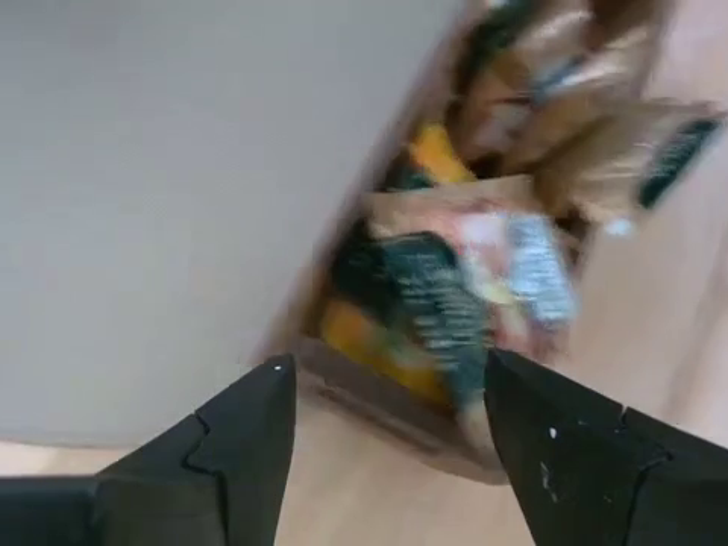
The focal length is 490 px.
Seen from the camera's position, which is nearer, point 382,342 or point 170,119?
point 382,342

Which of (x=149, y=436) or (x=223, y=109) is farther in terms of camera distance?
(x=223, y=109)

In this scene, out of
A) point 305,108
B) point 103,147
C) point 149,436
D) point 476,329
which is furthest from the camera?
point 305,108

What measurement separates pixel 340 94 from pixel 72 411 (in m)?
0.169

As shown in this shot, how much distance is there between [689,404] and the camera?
0.214 meters

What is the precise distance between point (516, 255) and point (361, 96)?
11.9 cm

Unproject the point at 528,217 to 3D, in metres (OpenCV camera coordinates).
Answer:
(0.050, -0.017, 0.153)

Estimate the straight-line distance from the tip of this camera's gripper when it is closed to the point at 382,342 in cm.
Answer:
3.0

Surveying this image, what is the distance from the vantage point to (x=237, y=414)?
0.239ft

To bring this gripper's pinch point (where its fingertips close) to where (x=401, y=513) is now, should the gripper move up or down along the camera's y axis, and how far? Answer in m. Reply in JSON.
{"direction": "down", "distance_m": 0.067}

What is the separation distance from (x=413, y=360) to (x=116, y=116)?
158 mm

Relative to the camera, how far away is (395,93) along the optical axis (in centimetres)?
23.1

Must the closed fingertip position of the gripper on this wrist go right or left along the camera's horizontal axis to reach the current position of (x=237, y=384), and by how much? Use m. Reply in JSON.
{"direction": "left", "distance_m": 0.027}

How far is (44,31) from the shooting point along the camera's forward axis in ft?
0.666

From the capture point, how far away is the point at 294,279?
19.3cm

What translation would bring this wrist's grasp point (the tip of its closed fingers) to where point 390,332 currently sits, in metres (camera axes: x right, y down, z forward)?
(0.002, -0.003, 0.030)

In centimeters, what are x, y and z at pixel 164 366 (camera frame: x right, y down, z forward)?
(-7.2, 3.4, 17.4)

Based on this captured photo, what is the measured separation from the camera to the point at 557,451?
0.076m

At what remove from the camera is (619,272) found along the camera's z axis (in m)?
0.227

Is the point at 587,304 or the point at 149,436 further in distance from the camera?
the point at 587,304

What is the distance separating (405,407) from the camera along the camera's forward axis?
14.1cm

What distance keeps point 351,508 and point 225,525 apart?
125 millimetres

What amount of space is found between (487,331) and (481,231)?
29 mm

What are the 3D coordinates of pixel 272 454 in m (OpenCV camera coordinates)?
(-0.016, 0.031, 0.082)

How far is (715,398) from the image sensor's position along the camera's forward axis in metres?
0.218

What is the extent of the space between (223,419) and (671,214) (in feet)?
0.807

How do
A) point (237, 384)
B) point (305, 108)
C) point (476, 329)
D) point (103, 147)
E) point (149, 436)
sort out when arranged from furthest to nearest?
point (305, 108) → point (103, 147) → point (149, 436) → point (476, 329) → point (237, 384)
